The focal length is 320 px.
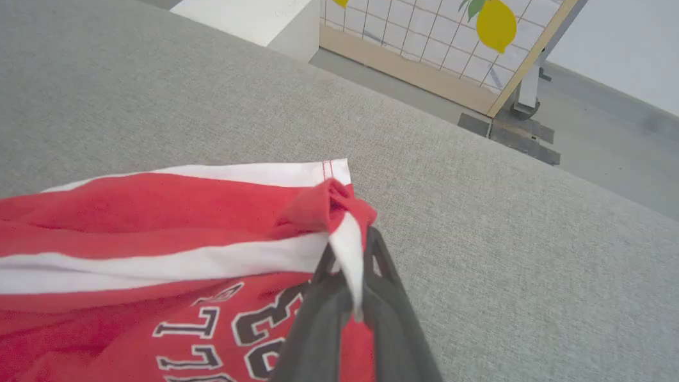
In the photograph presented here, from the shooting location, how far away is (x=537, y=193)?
0.745ft

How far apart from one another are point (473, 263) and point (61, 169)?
0.843ft

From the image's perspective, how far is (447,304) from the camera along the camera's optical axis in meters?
0.17

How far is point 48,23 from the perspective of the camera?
25.8 cm

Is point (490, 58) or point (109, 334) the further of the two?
point (490, 58)

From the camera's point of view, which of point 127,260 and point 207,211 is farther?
point 207,211

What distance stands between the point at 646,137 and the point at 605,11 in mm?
358

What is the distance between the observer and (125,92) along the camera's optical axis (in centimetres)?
22.7

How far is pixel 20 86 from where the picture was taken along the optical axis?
22.0cm

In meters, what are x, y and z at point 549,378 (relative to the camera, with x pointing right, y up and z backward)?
(0.113, -0.100, -0.161)

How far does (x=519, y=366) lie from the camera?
16.2 cm

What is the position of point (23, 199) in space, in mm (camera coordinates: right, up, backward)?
(-165, -4, -163)

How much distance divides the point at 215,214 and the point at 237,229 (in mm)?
15

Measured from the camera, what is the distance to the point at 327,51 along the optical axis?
2.659 ft

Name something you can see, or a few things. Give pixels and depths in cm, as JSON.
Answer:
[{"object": "white box", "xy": [254, 7], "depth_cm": 63.8}]

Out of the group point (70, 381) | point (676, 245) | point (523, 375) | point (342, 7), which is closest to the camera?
point (70, 381)

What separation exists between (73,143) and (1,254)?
92 millimetres

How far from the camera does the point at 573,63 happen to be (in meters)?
0.70
